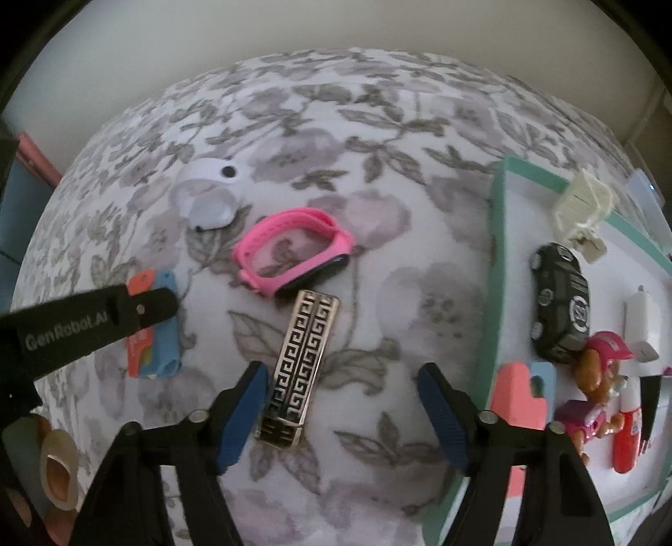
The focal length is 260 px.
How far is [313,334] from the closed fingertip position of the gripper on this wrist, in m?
0.022

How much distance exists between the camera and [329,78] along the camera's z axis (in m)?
0.223

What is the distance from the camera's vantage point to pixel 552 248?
117 millimetres

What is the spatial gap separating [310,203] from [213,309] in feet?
0.304

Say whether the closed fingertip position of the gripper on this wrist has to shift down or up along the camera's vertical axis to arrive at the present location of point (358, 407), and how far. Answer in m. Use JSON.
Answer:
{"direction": "down", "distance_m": 0.020}

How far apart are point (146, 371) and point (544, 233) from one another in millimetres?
277

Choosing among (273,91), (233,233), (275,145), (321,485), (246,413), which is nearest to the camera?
(246,413)

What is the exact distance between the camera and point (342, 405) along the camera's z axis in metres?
0.123

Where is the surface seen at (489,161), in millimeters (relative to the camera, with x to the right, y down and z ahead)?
(120, -110, 164)

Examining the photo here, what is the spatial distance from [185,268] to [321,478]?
0.525ft

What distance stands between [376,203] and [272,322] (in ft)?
0.319

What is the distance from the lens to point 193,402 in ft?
0.426

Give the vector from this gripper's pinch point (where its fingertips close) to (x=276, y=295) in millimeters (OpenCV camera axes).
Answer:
(-35, -37, 3)

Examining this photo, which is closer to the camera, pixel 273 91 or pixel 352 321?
pixel 352 321

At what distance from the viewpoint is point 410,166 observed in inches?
6.52

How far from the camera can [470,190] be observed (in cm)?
15.5

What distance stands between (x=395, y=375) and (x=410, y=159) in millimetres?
150

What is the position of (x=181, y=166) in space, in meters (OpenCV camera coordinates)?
(-0.160, -0.130, 0.201)

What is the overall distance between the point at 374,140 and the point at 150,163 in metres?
0.258

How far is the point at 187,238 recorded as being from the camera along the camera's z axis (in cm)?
16.8

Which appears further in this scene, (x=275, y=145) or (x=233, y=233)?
(x=275, y=145)

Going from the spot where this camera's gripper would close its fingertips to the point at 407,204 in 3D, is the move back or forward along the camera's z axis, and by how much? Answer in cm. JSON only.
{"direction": "forward", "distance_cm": 2.6}

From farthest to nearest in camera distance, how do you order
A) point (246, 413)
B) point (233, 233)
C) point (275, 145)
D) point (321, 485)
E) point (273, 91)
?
point (273, 91) > point (275, 145) > point (233, 233) > point (321, 485) > point (246, 413)

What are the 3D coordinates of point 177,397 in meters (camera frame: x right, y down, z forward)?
(-0.103, 0.064, 0.131)

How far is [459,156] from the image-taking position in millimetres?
166

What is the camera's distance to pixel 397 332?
0.433 feet

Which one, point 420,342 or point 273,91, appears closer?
point 420,342
